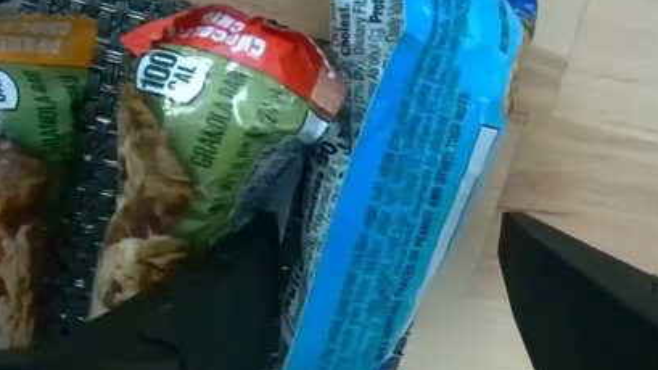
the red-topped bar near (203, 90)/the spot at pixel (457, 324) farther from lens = spot at pixel (457, 324)
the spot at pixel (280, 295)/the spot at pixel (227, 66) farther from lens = spot at pixel (280, 295)
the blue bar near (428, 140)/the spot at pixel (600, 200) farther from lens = spot at pixel (600, 200)
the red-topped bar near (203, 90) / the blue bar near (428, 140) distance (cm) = 3.3
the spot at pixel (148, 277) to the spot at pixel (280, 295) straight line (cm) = 2.4
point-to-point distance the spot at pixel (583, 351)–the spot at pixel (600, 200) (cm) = 4.6
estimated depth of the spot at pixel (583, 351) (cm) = 7.8
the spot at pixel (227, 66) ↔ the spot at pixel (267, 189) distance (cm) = 2.1
